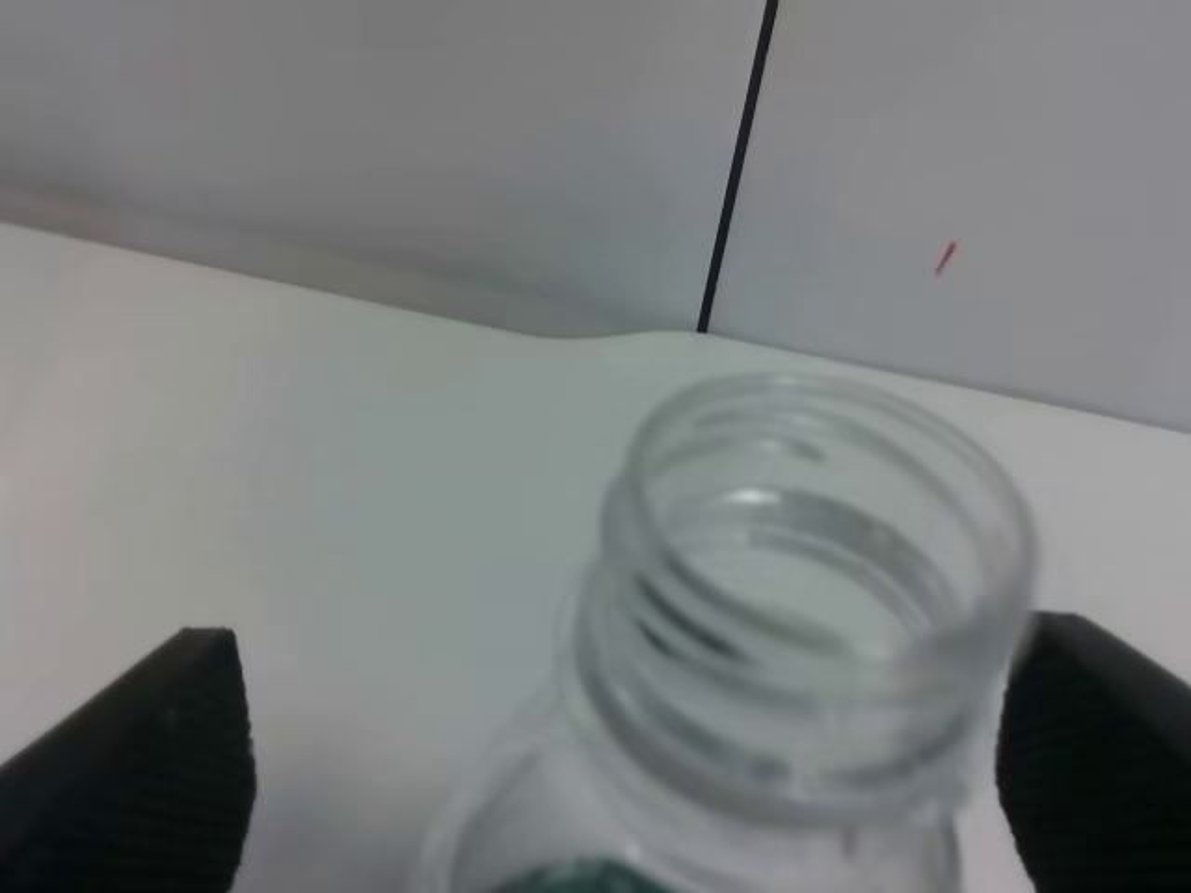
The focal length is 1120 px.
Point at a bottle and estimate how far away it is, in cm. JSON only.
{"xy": [804, 605], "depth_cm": 31.4}
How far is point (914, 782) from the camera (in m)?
0.270
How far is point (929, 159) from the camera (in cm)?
36.0
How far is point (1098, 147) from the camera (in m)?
0.348
